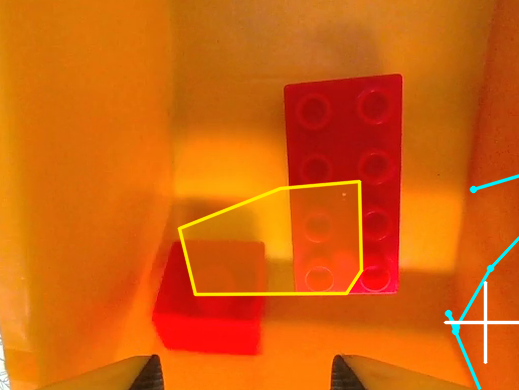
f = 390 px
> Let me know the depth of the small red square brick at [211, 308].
119 mm
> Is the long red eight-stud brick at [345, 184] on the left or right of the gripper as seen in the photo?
right
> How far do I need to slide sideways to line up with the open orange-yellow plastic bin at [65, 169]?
36 mm to the left
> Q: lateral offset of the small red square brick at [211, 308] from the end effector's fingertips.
10 mm to the left
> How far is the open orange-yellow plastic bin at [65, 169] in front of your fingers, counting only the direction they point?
6 mm
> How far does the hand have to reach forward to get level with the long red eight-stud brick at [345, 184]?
36 mm
